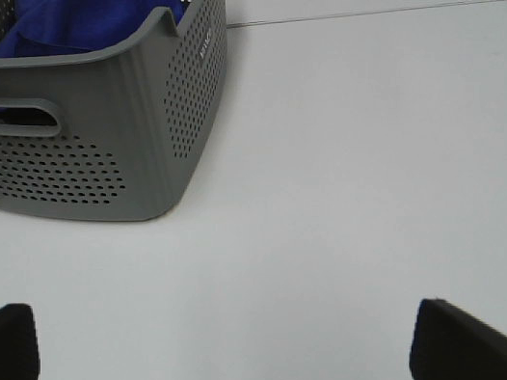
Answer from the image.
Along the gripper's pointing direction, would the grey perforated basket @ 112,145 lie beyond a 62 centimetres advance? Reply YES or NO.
NO
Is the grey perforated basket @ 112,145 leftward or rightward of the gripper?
left
